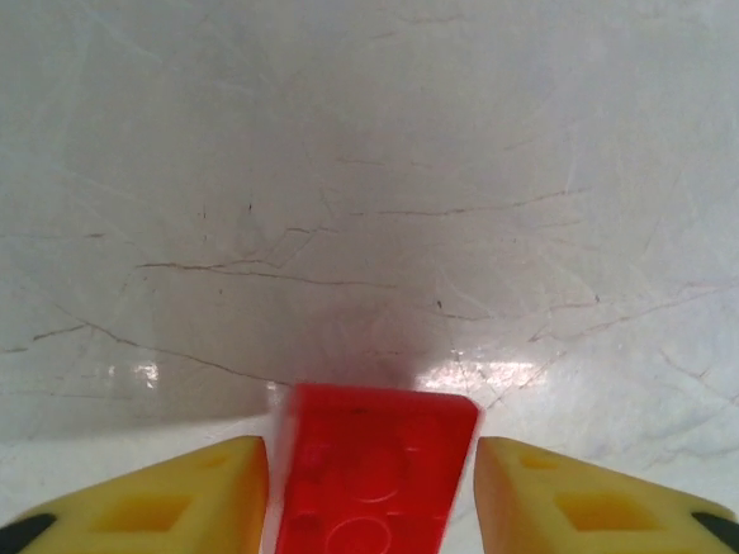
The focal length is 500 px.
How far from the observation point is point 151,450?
0.103m

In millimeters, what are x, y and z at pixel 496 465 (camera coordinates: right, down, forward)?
(20, 30, 79)

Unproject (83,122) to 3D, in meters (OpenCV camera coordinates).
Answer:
(-0.047, -0.026, 0.081)

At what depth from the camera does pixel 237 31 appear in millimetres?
81

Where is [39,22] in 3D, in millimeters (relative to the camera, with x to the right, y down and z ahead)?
(-51, -39, 76)

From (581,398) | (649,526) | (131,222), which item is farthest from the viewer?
(581,398)

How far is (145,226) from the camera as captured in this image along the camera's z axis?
0.088 m

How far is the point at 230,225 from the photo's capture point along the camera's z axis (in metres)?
0.091

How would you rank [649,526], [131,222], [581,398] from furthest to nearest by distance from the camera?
[581,398] → [131,222] → [649,526]

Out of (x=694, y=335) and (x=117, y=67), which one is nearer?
(x=117, y=67)

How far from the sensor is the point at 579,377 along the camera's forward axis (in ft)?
0.386

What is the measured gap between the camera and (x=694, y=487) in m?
0.138

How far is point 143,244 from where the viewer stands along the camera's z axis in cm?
8.9

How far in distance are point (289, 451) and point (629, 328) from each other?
83mm

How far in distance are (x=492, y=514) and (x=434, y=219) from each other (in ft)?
0.174

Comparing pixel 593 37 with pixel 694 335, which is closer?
pixel 593 37

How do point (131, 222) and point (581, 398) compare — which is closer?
point (131, 222)

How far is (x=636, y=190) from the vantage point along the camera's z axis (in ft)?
0.343

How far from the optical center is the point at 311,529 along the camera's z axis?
0.087 meters

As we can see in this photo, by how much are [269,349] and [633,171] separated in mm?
83

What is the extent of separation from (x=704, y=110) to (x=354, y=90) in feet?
0.240

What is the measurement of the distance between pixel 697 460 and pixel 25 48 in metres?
0.177
